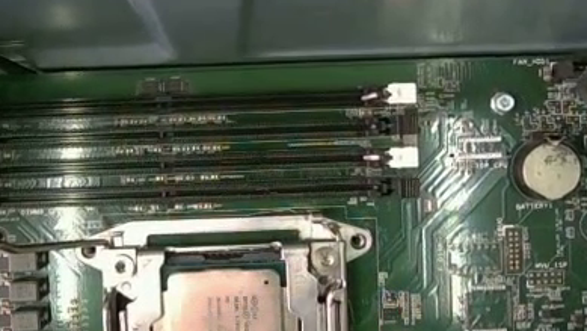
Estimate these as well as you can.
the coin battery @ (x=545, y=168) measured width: 2.4 centimeters
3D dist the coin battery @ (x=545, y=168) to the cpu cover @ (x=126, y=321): 15.3 centimeters
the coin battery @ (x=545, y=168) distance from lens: 20.2 centimeters
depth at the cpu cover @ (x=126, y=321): 20.4 centimeters
